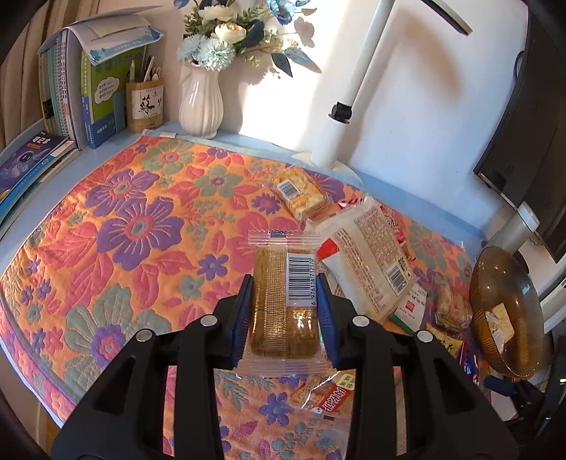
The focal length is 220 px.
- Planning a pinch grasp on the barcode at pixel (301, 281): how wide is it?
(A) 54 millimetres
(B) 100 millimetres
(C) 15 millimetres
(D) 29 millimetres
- C
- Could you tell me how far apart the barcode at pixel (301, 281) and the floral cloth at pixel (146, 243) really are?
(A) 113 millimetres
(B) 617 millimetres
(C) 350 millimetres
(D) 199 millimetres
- D
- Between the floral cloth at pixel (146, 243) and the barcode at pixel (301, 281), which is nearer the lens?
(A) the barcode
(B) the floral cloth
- A
